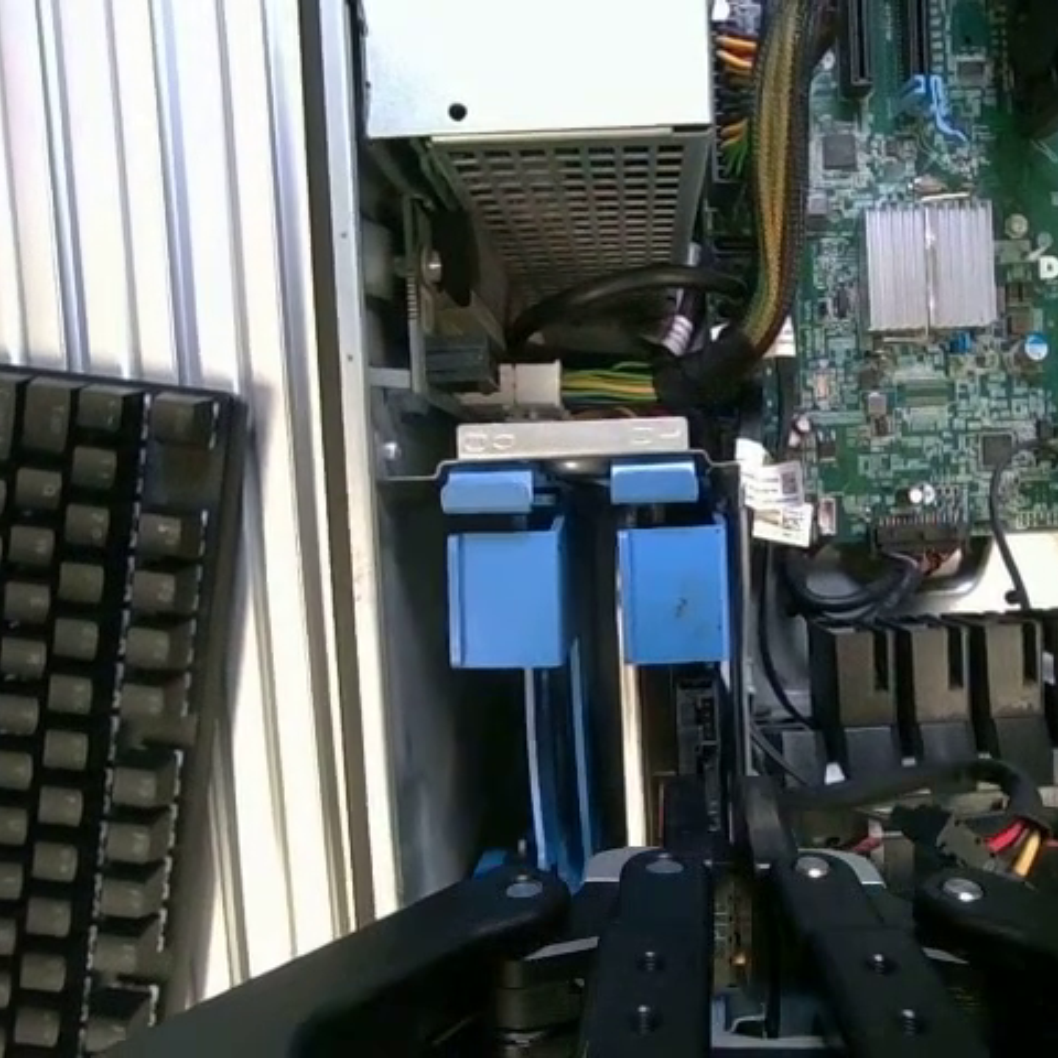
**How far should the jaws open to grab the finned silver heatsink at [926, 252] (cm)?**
roughly 4.5cm

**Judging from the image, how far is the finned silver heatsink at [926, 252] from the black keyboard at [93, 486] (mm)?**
roughly 293mm

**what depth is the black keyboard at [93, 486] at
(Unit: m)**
roughly 0.289m

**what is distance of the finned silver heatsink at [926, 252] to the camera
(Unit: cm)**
roughly 29.6cm

